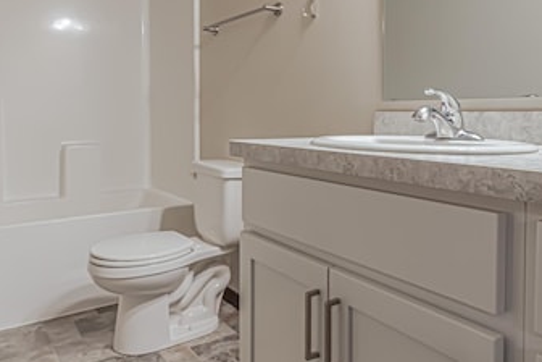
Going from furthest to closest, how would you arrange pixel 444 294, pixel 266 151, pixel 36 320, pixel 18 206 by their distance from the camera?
pixel 18 206
pixel 36 320
pixel 266 151
pixel 444 294

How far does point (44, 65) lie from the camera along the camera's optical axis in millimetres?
3044

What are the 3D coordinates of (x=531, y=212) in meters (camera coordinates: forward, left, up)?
(0.60, -0.33, -0.04)

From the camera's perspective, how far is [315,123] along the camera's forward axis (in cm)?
183

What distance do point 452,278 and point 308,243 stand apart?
358 millimetres

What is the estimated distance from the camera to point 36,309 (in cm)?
236

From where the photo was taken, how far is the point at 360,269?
2.89 ft

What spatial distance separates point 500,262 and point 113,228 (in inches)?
86.2

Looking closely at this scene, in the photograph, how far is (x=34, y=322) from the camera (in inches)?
92.6

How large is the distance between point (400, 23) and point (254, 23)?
0.89 m

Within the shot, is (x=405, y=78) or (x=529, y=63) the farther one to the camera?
(x=405, y=78)

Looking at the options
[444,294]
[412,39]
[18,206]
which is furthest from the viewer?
[18,206]

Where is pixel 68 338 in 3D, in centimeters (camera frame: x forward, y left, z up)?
(220, 84, -65)

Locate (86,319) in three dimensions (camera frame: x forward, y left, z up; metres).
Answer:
(2.40, 0.84, -0.63)

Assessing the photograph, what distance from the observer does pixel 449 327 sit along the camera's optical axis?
2.33 ft

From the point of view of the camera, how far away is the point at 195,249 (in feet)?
6.86

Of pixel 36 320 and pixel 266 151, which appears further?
pixel 36 320

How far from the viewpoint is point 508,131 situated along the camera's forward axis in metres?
1.17

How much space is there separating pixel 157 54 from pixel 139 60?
0.62 feet

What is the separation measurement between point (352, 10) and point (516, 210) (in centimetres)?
118

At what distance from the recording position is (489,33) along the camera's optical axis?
122 centimetres

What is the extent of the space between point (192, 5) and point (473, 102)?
1.89 metres

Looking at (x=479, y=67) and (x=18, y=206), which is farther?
(x=18, y=206)
